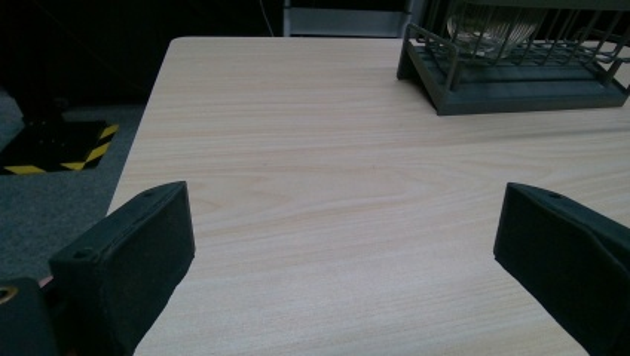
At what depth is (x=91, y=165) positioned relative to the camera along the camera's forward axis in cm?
118.7

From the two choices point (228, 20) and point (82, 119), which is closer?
point (82, 119)

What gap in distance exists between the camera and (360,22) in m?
2.014

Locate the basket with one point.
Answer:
(520, 67)

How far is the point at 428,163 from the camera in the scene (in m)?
0.237

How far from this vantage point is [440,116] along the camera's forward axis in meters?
0.301

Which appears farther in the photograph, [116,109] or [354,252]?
[116,109]

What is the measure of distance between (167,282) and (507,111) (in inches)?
13.53

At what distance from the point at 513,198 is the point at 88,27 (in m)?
1.668

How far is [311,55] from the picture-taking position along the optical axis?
42.0 cm

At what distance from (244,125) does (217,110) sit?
3.7 centimetres

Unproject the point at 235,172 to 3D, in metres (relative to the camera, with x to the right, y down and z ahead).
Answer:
(-0.053, -0.004, 0.214)

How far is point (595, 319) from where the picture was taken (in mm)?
66

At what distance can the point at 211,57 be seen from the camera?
390mm

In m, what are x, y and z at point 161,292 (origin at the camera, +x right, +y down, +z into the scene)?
(-0.036, 0.027, 0.076)

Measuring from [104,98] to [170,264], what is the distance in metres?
1.852

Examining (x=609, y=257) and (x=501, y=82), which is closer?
(x=609, y=257)

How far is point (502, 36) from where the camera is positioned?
28.3 centimetres
